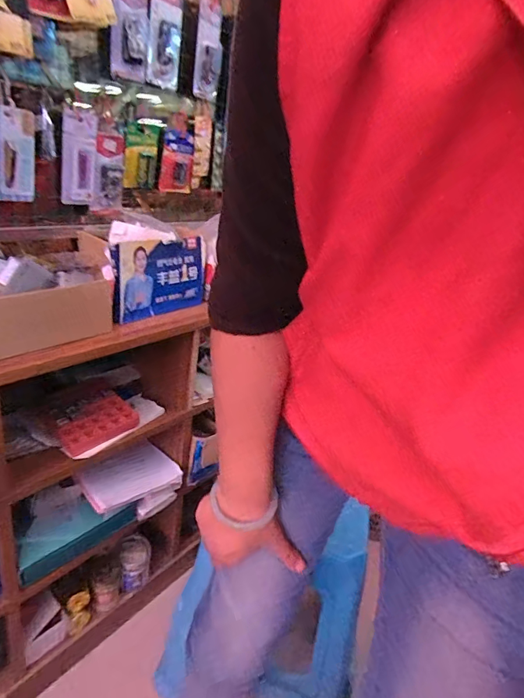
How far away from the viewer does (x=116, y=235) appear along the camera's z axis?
71.7 cm

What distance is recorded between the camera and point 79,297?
638 mm

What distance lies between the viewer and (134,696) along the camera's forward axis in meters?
0.958

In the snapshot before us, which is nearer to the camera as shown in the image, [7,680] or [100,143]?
[100,143]

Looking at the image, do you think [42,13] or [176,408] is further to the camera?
[176,408]

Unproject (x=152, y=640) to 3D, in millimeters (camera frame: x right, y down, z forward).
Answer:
(-276, 713, 1034)

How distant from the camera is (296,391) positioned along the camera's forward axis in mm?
416

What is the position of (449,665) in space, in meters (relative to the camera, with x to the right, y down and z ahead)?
(0.180, 0.310, 0.449)

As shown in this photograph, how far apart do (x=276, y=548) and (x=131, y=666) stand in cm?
77.0

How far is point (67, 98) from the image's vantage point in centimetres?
61.6

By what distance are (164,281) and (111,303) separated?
4.88 inches

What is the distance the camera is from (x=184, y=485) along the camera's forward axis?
100.2 centimetres

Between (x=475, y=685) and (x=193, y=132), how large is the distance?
0.935m

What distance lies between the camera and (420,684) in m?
0.452

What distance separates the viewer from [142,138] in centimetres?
74.0

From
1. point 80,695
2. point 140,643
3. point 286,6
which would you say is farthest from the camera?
point 140,643

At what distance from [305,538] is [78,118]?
2.337 feet

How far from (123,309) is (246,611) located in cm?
48.9

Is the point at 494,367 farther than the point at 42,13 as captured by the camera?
No

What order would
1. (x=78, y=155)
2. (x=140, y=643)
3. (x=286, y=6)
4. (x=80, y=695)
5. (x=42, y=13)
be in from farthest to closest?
(x=140, y=643) > (x=80, y=695) > (x=78, y=155) > (x=42, y=13) > (x=286, y=6)

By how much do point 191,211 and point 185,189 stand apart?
55 millimetres

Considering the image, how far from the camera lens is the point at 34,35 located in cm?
51.5

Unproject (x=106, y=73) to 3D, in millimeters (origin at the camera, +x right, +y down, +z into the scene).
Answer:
(-256, -453, 636)
